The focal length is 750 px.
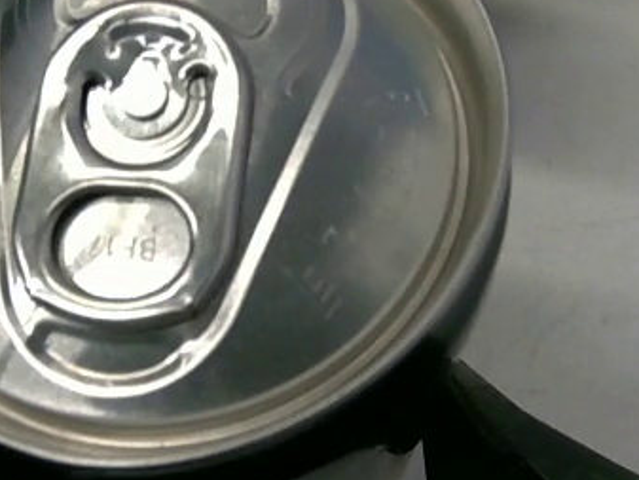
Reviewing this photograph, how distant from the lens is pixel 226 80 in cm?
9.4

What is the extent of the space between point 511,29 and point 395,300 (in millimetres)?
181

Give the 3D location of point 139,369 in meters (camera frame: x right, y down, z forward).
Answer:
(-0.021, 0.015, 0.084)

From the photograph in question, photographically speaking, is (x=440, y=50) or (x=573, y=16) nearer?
(x=440, y=50)

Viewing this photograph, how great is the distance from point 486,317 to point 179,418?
0.438ft

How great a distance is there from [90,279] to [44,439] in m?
0.019

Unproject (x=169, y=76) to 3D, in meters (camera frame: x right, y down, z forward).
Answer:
(-0.019, -0.020, 0.094)

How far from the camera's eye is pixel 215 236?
0.291 ft

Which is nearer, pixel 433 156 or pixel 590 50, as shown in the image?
pixel 433 156

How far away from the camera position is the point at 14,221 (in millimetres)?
89

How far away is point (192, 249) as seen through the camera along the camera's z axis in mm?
88

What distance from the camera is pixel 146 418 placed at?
82 mm

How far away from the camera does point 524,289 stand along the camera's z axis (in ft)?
0.670

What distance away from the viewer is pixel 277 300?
0.088 metres

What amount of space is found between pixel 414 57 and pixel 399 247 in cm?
2.7

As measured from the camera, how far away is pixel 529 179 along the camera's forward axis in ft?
0.721

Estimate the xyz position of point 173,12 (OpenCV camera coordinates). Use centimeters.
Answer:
(-1.9, -3.0, 9.8)

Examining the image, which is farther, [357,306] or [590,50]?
[590,50]

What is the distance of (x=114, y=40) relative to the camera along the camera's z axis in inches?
3.78

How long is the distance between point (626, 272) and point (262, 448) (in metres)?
0.152
